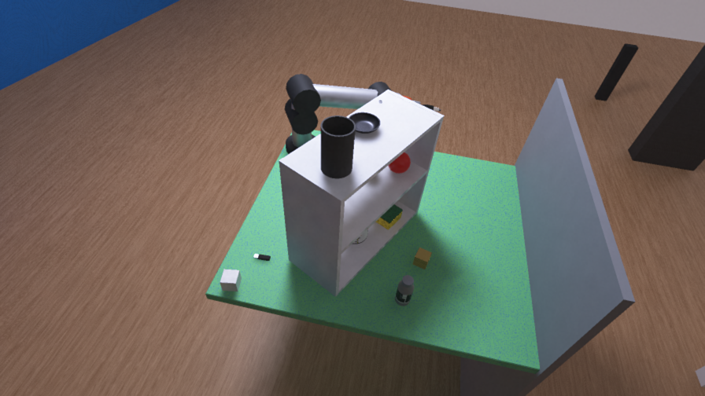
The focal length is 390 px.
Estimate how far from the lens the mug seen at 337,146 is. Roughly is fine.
Maybe 788 millimetres.
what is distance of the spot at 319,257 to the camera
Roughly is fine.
Approximately 1019 millimetres.
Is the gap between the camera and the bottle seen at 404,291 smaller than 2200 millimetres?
Yes.
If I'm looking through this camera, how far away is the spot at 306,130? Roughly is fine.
Roughly 1400 millimetres from the viewpoint.
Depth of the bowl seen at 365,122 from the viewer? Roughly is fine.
996 millimetres.
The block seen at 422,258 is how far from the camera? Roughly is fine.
1149 millimetres or so.
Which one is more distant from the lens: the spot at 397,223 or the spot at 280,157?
The spot at 280,157 is the farther one.
